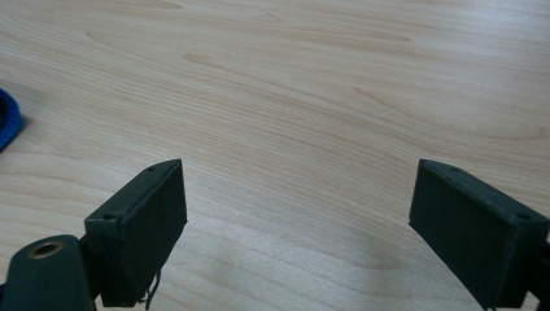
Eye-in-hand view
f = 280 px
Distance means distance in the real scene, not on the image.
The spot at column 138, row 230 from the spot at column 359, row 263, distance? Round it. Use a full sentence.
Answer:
The spot at column 359, row 263 lies at a distance from the spot at column 138, row 230 of about 0.09 meters.
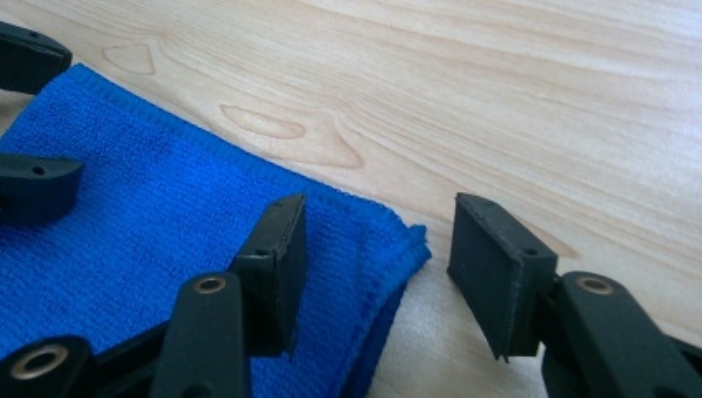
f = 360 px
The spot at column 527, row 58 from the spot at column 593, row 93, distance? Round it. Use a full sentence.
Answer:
The spot at column 593, row 93 lies at a distance from the spot at column 527, row 58 of about 0.03 meters.
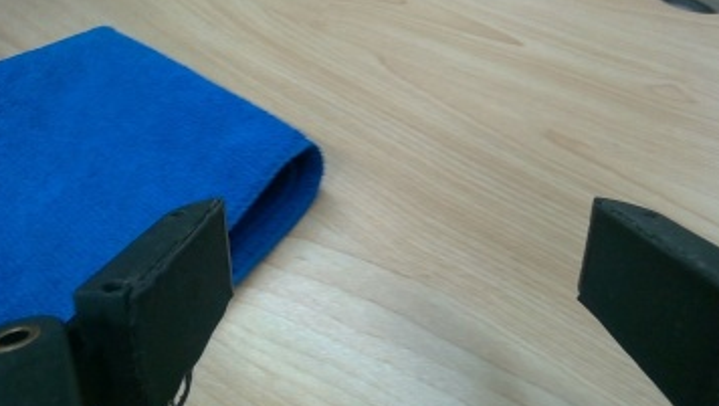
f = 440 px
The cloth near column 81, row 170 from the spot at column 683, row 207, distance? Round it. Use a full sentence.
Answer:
The spot at column 683, row 207 lies at a distance from the cloth near column 81, row 170 of about 0.24 meters.
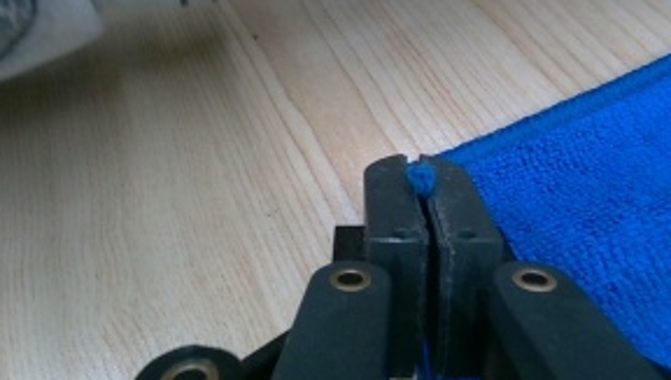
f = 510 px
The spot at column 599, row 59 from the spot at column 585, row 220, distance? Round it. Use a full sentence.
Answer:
The spot at column 585, row 220 lies at a distance from the spot at column 599, row 59 of about 0.07 meters.
